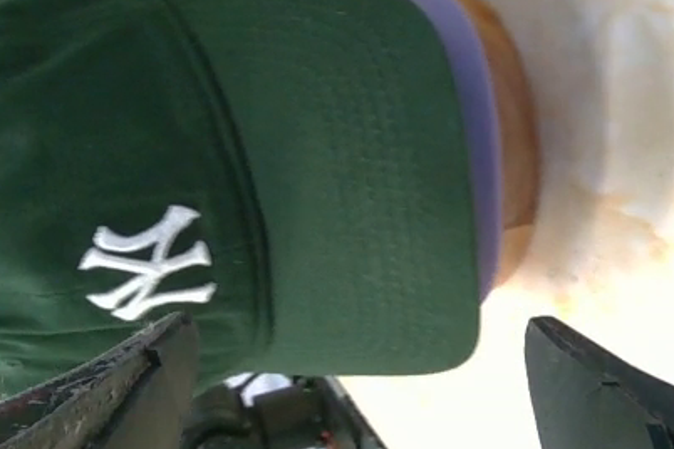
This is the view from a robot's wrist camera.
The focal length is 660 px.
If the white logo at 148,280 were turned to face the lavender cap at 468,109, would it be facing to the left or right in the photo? right
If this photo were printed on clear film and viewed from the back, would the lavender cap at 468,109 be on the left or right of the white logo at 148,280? left
